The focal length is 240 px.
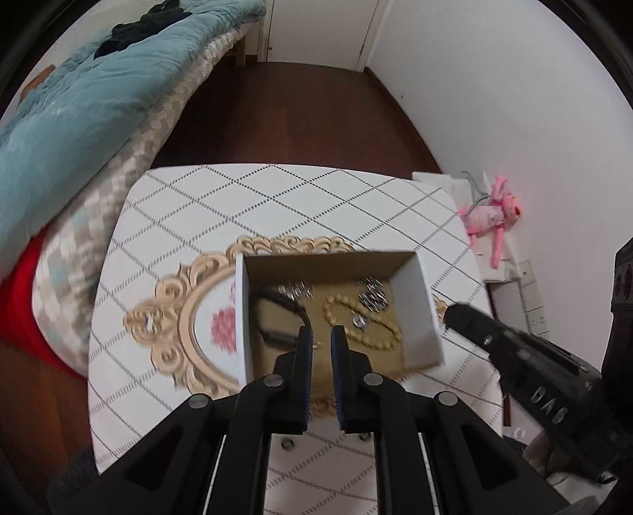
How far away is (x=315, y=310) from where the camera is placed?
0.263 meters

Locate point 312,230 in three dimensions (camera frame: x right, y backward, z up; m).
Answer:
(-0.007, -0.306, 0.049)

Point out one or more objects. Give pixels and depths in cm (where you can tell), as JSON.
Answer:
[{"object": "table", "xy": [276, 206], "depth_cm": 31.1}, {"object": "pink plush toy", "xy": [494, 214], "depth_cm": 64.4}, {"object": "blue quilt", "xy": [71, 118]}, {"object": "dark band", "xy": [276, 317]}, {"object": "open box", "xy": [423, 312], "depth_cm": 22.5}]

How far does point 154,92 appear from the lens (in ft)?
0.964

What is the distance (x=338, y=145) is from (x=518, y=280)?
97.9 cm

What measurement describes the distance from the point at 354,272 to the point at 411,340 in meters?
0.098

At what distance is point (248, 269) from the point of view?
224 millimetres

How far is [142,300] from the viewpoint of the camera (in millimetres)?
227

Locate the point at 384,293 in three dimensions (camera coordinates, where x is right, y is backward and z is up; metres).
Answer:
(0.079, -0.282, -0.029)

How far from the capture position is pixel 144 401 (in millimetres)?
183

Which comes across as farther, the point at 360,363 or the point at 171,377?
the point at 171,377

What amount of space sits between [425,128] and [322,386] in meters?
1.357

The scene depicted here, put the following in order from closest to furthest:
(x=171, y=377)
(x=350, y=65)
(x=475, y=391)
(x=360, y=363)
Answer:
(x=360, y=363)
(x=171, y=377)
(x=475, y=391)
(x=350, y=65)

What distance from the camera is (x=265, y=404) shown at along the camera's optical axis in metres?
0.065

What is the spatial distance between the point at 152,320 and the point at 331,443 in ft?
0.774

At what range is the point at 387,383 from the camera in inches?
3.22

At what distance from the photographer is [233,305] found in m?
0.250

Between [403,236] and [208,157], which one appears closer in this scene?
[403,236]
